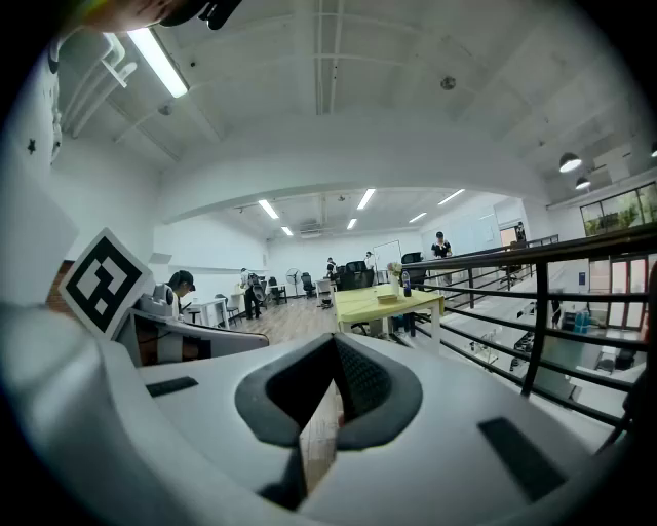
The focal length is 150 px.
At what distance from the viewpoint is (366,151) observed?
1878mm

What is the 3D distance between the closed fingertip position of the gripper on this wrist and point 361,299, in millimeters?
1403

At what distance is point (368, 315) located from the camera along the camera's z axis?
1005mm

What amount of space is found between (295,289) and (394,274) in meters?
5.078

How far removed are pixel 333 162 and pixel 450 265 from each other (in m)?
1.796

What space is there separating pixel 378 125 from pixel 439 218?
4.955 m

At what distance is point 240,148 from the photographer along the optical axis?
1.762 m

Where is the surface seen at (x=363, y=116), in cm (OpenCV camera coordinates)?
(47.8, -218.2, 185.8)

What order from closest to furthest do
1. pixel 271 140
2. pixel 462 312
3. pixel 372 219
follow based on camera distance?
pixel 462 312 → pixel 271 140 → pixel 372 219

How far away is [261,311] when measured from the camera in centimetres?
488.1

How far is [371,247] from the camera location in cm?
593.1

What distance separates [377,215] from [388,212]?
0.446 metres

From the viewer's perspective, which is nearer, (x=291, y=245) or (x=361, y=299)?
(x=361, y=299)

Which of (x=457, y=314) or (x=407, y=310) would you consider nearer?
(x=407, y=310)

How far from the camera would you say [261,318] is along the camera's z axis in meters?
3.938

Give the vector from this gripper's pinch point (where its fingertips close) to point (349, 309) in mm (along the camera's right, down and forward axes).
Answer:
(135, 333, 1032)

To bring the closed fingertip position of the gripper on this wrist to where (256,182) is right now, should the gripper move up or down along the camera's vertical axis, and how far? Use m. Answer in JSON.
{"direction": "up", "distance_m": 1.051}

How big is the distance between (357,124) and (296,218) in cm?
404.6

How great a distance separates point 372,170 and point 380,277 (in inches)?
161.78

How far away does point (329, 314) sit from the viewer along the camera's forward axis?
374.2 centimetres

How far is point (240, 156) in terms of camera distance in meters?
1.765

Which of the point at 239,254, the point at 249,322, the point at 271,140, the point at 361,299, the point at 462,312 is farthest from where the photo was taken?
the point at 239,254

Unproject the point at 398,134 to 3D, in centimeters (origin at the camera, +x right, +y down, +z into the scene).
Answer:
(100.6, -190.2, 187.9)

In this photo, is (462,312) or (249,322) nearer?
(462,312)

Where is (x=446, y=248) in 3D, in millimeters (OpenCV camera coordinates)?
(2557, -243, 3044)

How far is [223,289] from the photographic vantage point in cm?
380.7

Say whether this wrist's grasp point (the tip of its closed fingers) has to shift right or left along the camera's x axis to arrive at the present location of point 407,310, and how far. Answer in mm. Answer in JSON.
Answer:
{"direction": "right", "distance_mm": 542}
